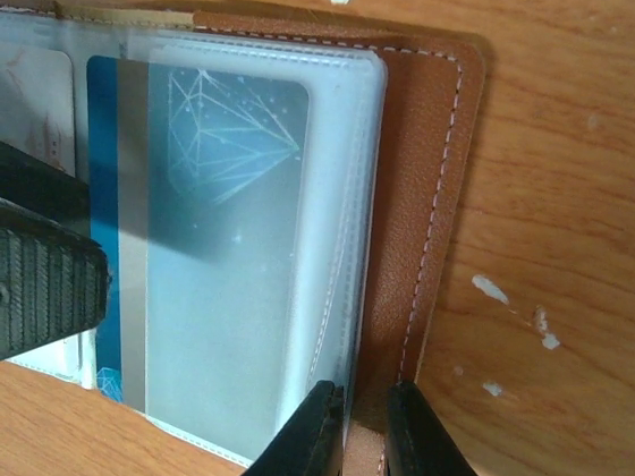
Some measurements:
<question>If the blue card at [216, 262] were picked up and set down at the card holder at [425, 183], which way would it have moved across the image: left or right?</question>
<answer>right</answer>
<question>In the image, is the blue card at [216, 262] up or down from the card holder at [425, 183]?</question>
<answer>down</answer>
